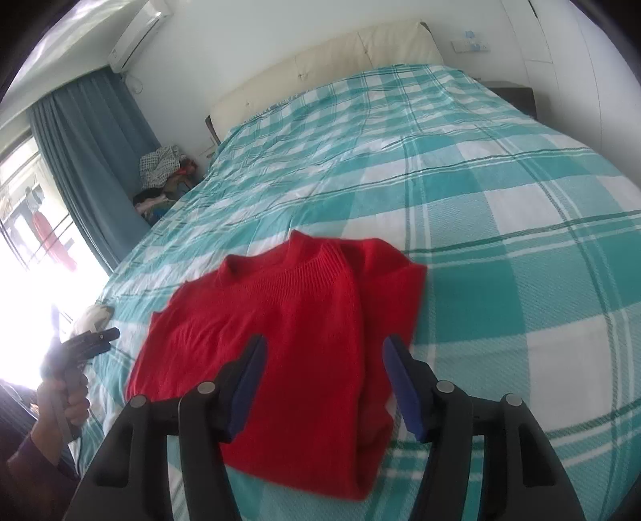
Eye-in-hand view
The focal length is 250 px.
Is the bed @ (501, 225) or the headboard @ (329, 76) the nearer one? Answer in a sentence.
The nearer to the camera, of the bed @ (501, 225) and the headboard @ (329, 76), is the bed.

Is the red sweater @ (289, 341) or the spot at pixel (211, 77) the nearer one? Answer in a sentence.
The nearer to the camera, of the red sweater @ (289, 341) and the spot at pixel (211, 77), is the red sweater @ (289, 341).

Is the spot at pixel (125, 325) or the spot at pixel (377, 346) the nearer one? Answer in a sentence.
The nearer to the camera, of the spot at pixel (125, 325) and the spot at pixel (377, 346), is the spot at pixel (377, 346).

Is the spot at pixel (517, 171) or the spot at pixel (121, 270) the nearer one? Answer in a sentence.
The nearer to the camera, of the spot at pixel (517, 171) and the spot at pixel (121, 270), is the spot at pixel (517, 171).

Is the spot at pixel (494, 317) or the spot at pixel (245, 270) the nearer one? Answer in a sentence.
The nearer to the camera, of the spot at pixel (494, 317) and the spot at pixel (245, 270), is the spot at pixel (494, 317).

